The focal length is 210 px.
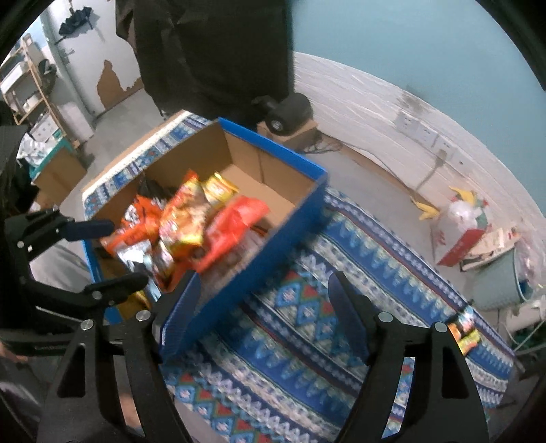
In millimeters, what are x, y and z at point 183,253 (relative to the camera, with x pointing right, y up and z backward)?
(-88, -36, -218)

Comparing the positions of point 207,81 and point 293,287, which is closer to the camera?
point 293,287

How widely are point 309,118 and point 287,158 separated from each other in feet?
2.535

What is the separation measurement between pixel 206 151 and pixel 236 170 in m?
0.077

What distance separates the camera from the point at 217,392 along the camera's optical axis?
20.4 centimetres

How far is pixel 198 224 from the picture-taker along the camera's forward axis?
225mm

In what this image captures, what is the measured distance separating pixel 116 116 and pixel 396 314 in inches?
92.64

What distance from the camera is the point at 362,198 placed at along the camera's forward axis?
79.8 centimetres

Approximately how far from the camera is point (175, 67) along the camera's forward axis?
1.670 feet

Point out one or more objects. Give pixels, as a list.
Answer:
- small yellow-and-dark packet (469, 342)

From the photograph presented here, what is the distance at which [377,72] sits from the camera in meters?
0.531

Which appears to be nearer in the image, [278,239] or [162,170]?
[278,239]

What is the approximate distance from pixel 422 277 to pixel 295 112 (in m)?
0.794

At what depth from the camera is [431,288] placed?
248 mm

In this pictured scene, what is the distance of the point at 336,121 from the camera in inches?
33.13

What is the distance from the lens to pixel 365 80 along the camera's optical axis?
0.594m

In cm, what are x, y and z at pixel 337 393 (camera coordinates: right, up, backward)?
(10.4, -24.4, -20.9)
